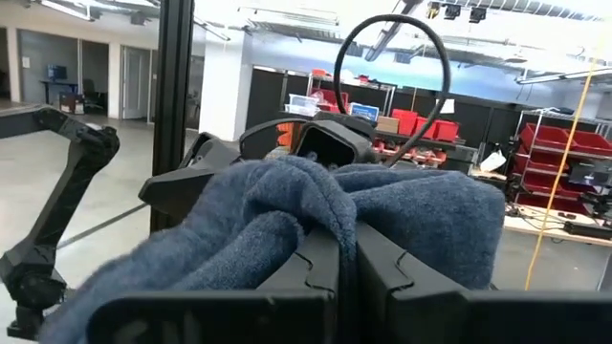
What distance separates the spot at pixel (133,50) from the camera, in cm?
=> About 487 cm.
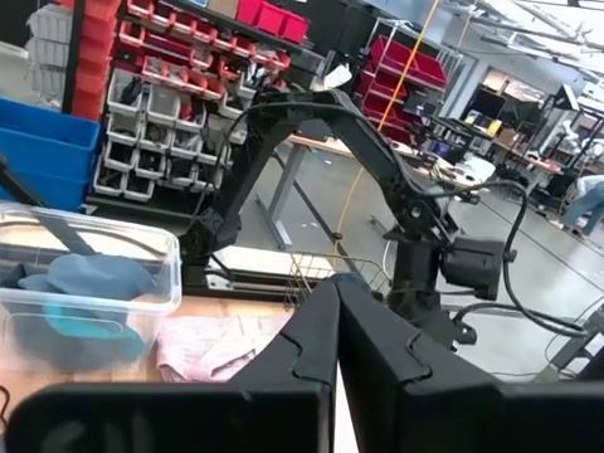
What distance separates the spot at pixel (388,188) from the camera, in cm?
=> About 54 cm.
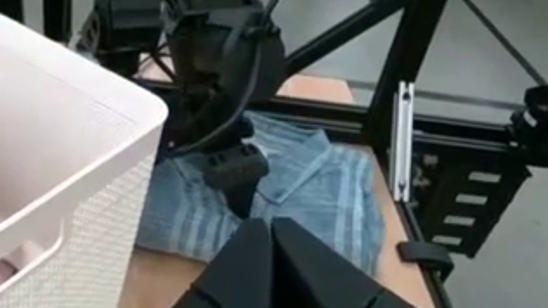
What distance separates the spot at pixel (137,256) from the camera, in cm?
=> About 55 cm.
